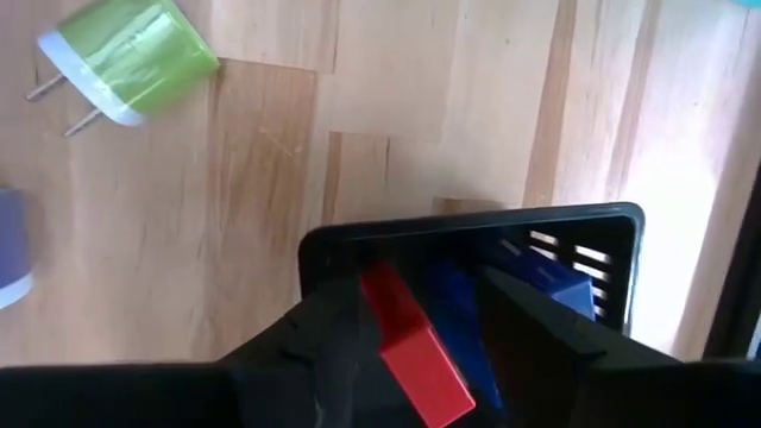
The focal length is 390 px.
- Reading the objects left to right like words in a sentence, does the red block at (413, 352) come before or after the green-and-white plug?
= after
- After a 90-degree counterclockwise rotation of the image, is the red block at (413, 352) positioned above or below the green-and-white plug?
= above
